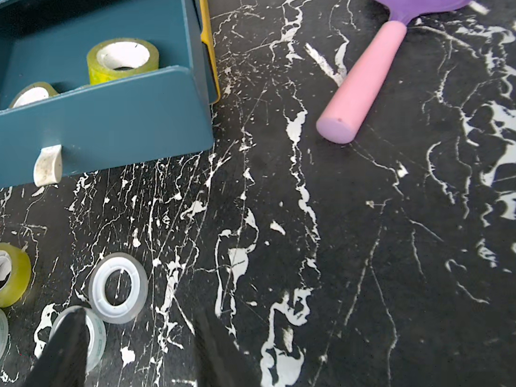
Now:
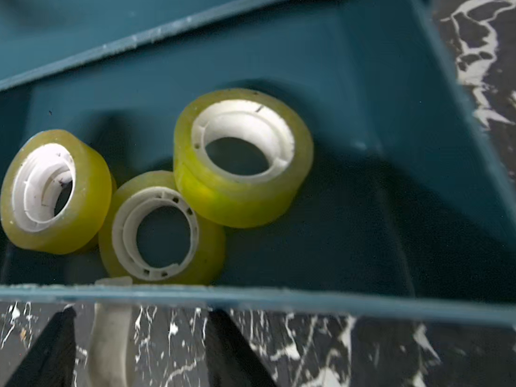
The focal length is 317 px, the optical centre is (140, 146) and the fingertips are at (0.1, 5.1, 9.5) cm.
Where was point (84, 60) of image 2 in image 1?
out of view
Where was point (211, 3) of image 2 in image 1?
out of view
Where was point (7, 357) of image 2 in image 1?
out of view
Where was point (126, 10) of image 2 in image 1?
out of view
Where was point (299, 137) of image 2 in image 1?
[152, 54]
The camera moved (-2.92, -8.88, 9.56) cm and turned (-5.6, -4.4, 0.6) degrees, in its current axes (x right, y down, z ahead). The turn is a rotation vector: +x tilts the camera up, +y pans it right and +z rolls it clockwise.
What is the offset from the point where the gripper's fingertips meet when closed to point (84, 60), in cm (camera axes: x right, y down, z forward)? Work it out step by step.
Match in image 1: out of view, so can't triangulate
Depth by eye ~ 10.2 cm
Right of the camera ~ -1.8 cm
Down from the camera ~ -2.6 cm
Offset = (right, down, depth) - fingertips = (-1.8, -2.6, 10.2) - (0.1, 5.1, 9.5) = (-1.9, -7.7, 0.7) cm
Would closing now pinch that exact spot? no
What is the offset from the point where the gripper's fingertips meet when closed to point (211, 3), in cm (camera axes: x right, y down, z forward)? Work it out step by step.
Match in image 1: out of view, so can't triangulate
Depth by eye ~ 8.2 cm
Right of the camera ~ 1.8 cm
Down from the camera ~ -3.4 cm
Offset = (right, down, depth) - fingertips = (1.8, -3.4, 8.2) - (0.1, 5.1, 9.5) = (1.7, -8.5, -1.3) cm
Would closing now pinch that exact spot? no
